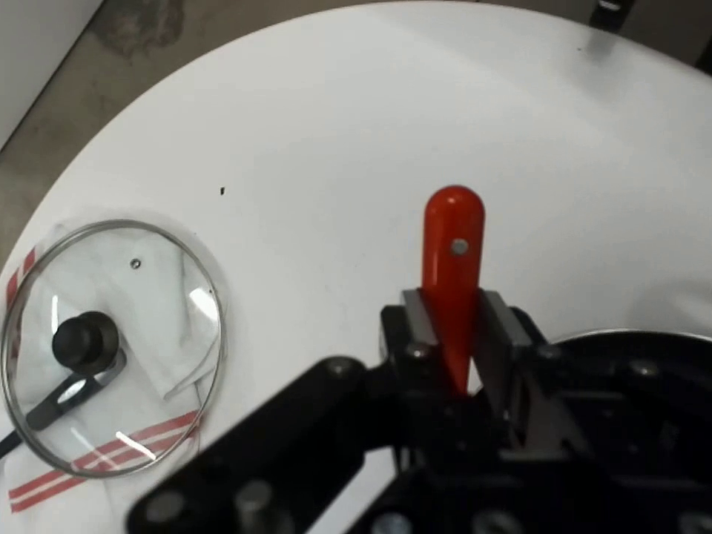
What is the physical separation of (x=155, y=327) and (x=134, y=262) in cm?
6.8

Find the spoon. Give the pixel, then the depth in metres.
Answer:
[455,222], 0.153 metres

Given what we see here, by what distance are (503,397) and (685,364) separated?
25.4 centimetres

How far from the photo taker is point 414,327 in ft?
0.482

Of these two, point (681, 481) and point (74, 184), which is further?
point (74, 184)

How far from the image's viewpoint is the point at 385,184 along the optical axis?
470mm

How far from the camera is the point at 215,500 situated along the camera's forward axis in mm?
85

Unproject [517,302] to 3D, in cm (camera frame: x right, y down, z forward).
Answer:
(12.6, 2.8, 42.7)

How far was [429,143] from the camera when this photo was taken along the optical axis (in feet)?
1.508

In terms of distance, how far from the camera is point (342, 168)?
48.4 cm

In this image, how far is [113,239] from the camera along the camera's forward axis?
1.749 ft

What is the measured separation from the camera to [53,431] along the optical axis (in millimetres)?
540

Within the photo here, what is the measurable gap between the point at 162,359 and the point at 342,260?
0.613 feet

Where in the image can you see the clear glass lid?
[85, 343]

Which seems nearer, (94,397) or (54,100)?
(94,397)

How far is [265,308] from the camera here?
497mm

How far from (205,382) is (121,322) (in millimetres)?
96

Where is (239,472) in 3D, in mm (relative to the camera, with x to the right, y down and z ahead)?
(-20, 34, 90)

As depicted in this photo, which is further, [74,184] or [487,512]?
[74,184]
